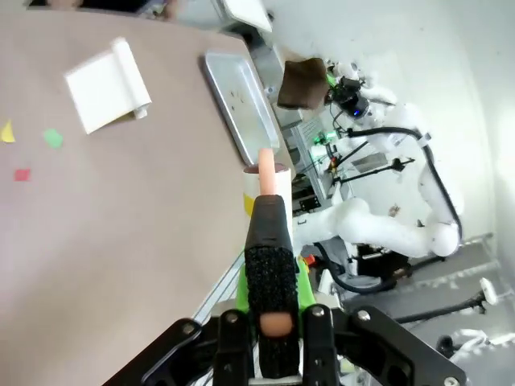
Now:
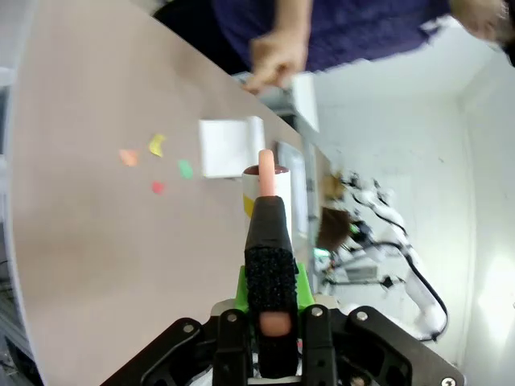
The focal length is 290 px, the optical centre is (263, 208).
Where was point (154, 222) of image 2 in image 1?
[30, 212]
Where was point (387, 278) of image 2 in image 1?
[397, 161]
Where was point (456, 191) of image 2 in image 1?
[446, 58]
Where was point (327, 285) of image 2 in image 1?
[338, 184]
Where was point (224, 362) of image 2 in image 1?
on the gripper
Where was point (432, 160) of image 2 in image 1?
[411, 31]
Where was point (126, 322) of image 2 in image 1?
[35, 327]
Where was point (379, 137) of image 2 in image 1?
[349, 20]
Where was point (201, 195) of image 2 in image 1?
[89, 155]
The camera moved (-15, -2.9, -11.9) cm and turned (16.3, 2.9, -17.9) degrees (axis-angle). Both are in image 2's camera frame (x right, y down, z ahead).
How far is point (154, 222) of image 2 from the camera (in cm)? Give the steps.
Match in image 1: (30, 212)
Lens distortion: too large to triangulate
Depth ≈ 38.1 cm
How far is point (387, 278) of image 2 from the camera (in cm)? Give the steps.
Match in image 1: (397, 161)
Lens distortion: too large to triangulate
Depth ≈ 264.1 cm
